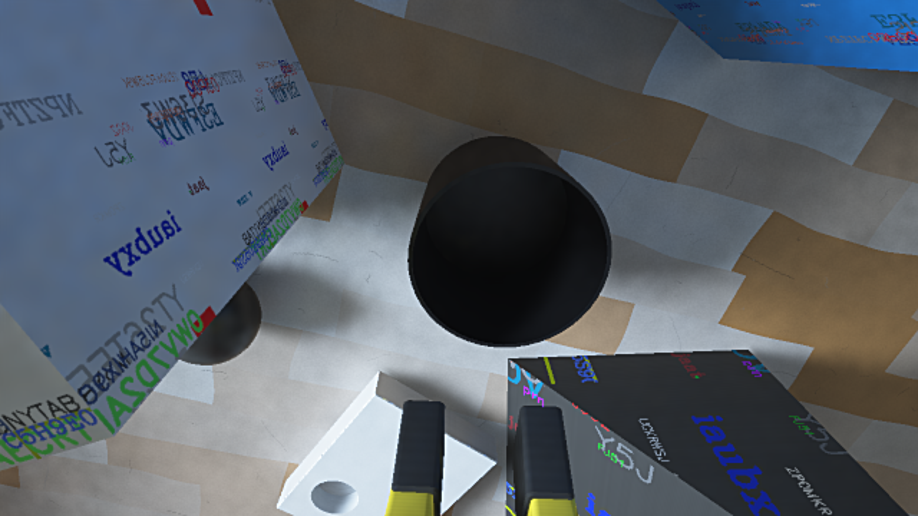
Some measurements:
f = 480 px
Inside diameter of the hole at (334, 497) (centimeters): 2.5 cm
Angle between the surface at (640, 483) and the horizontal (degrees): 54 degrees
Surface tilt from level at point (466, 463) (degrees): 0 degrees
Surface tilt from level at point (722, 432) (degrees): 90 degrees
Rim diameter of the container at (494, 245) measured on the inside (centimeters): 6.3 cm
